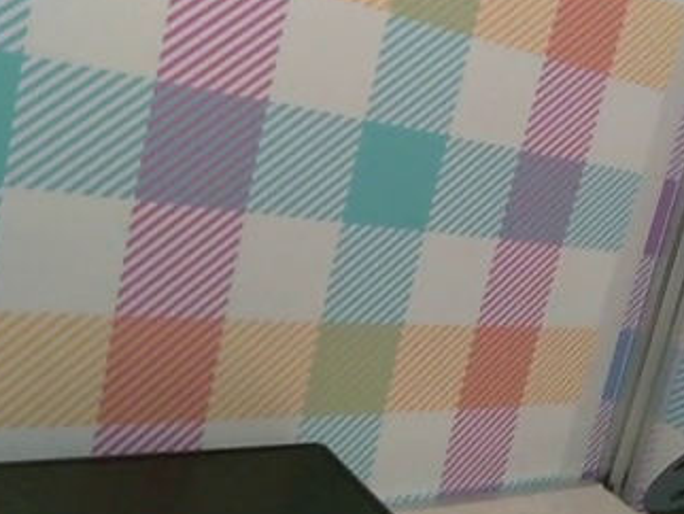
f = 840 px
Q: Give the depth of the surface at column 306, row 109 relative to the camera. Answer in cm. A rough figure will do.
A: about 65 cm
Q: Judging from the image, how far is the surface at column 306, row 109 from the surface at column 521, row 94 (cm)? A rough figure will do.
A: about 22 cm
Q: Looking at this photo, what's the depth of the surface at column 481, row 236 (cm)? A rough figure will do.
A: about 78 cm
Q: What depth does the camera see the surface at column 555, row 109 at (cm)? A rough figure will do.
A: about 78 cm
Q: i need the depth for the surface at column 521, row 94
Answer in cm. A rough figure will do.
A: about 76 cm
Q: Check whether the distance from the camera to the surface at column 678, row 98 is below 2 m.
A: yes
